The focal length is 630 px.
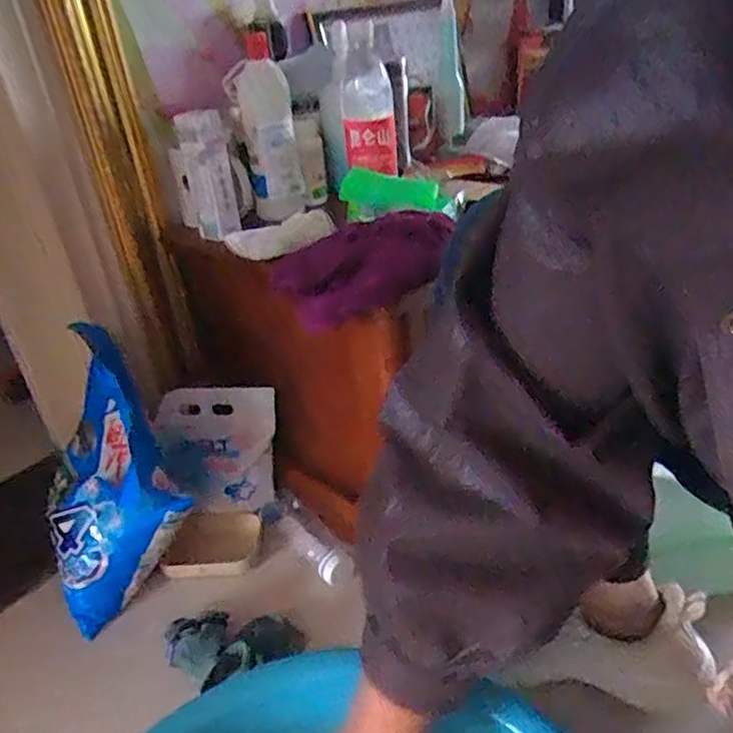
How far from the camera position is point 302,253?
582mm

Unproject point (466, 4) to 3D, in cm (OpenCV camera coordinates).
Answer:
(17.5, -63.7, 110.2)

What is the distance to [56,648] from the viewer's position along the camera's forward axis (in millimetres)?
736

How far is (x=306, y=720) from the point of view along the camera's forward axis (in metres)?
0.52

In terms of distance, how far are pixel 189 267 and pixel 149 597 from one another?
0.40 metres

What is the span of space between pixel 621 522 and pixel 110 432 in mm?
610

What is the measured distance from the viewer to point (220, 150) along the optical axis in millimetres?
719

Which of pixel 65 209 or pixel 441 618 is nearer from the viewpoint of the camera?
pixel 441 618

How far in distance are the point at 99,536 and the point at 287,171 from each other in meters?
0.48

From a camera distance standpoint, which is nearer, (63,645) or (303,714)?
(303,714)

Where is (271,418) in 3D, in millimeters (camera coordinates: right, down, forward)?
(-124, 68, 822)

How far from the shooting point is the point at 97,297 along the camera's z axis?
1.07 metres

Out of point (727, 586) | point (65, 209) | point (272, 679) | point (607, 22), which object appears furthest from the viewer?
point (65, 209)

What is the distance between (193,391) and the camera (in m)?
0.80

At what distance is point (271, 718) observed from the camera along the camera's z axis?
0.50 metres

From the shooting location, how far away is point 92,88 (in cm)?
68.8

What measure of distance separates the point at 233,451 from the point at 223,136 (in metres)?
0.40

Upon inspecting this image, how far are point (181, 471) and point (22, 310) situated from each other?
0.42 m

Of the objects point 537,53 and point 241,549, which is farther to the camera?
point 537,53

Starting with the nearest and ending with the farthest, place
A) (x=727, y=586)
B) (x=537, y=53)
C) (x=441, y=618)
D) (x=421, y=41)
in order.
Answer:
1. (x=441, y=618)
2. (x=727, y=586)
3. (x=421, y=41)
4. (x=537, y=53)

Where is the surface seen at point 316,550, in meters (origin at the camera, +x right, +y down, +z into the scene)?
(-0.061, 0.228, 0.777)

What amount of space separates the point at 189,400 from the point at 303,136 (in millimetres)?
362

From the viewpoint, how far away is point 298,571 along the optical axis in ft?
2.67
